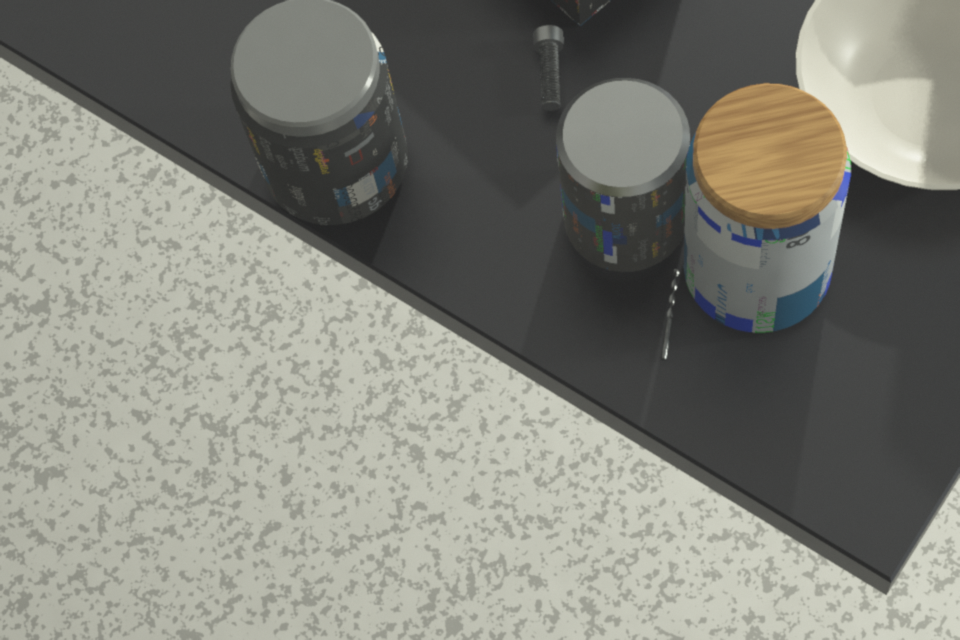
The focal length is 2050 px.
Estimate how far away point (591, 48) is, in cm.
127.8
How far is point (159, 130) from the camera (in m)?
1.280
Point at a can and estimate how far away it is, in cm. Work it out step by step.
Location: (623, 173)
Edges: (559, 175), (685, 175)
Apparent size = 685 − 559 = 126 px
Physical size ≈ 6.9 cm
Depth = focal length × physical size ÷ apparent size = 2050 × 6.9 ÷ 126 = 112.3 cm
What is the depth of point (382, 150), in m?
1.191
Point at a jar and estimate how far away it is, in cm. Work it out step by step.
Location: (764, 206)
Edges: (685, 206), (843, 210)
Apparent size = √((843 − 685)² + (210 − 206)²) = 158 px
Physical size ≈ 8.4 cm
Depth = focal length × physical size ÷ apparent size = 2050 × 8.4 ÷ 158 = 109.0 cm
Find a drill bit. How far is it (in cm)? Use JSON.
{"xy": [669, 317], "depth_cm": 120.2}
